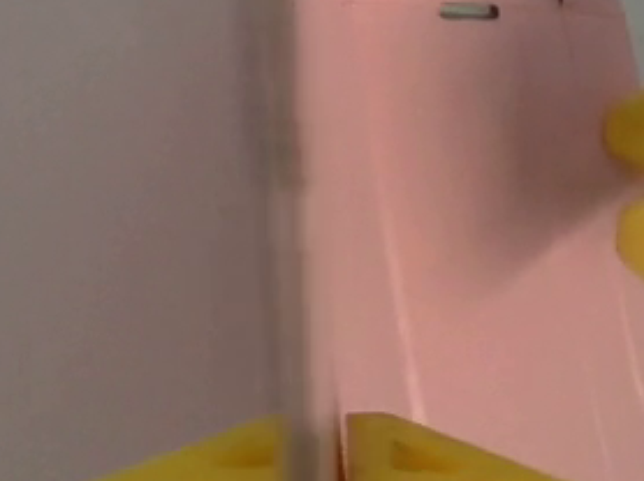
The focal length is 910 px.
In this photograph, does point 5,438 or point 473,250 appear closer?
point 5,438

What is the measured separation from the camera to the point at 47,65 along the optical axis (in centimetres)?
17.5

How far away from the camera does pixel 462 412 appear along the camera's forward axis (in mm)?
231

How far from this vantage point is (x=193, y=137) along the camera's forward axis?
7.67 inches

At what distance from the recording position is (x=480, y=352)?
0.783 ft

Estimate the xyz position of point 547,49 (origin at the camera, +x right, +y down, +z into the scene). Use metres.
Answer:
(0.070, -0.059, 0.274)

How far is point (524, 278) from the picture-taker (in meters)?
0.25

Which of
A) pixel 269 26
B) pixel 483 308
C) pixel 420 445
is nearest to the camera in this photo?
pixel 420 445

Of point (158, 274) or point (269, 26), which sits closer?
point (158, 274)

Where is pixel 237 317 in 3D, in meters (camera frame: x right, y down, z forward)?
(-0.018, 0.016, 0.198)

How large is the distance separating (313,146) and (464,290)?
0.187 feet

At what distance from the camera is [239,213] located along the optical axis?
0.20 meters

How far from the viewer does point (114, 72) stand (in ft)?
0.60

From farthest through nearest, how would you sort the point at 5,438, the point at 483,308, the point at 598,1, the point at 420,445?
the point at 598,1, the point at 483,308, the point at 5,438, the point at 420,445

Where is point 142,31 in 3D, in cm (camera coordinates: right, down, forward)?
(-3.8, -4.4, 18.9)

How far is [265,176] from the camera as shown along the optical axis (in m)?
0.21

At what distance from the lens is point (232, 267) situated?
19.9 cm

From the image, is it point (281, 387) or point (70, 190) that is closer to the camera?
point (70, 190)

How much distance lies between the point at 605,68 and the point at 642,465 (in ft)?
0.40

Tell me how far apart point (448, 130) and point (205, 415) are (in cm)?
10.1

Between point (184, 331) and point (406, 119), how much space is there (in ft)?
0.27

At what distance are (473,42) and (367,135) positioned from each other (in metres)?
0.05

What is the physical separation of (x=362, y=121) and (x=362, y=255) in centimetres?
3.3
